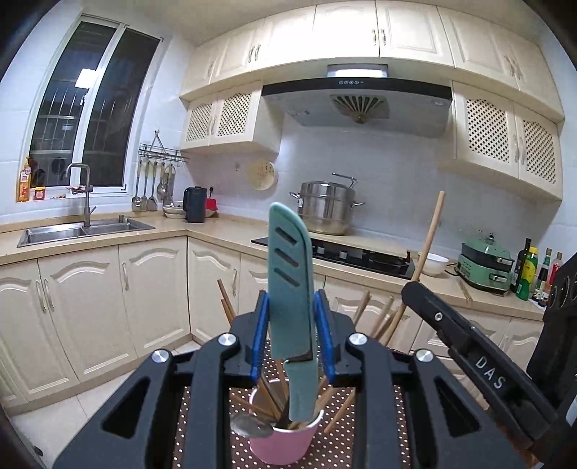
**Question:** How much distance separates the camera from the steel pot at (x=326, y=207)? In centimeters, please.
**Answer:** 95.6

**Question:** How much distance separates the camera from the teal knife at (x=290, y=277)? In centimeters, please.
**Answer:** 9.8

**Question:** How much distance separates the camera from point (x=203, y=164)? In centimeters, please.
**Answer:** 163.2

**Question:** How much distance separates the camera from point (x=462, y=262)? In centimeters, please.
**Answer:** 78.5

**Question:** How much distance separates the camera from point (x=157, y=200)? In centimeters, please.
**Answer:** 134.3

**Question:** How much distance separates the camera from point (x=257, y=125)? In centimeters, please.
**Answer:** 112.0

